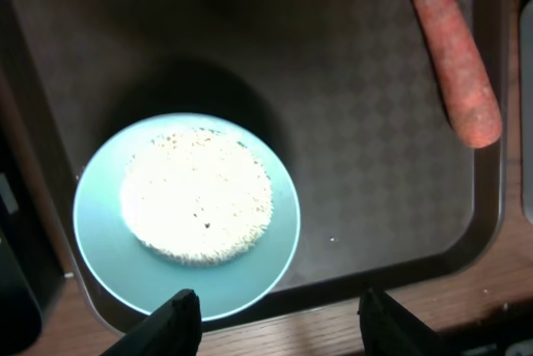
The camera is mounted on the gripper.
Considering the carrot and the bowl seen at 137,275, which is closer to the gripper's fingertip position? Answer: The bowl
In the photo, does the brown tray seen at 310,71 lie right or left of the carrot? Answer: Left
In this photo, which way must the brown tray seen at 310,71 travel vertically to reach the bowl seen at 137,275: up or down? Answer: Down
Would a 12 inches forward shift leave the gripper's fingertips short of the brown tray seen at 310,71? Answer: No
